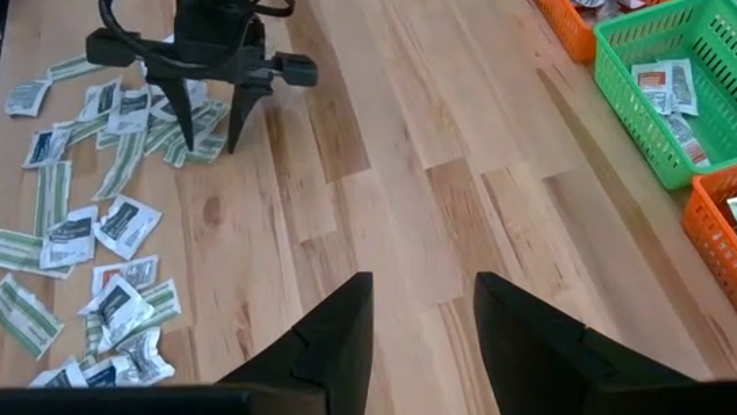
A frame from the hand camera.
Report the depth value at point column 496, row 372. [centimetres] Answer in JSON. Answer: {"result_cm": 8.9}
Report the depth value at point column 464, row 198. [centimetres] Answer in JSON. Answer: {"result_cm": 37.2}
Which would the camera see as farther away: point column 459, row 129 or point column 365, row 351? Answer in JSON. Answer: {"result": "point column 459, row 129"}
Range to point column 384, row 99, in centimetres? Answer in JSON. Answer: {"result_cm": 43.3}
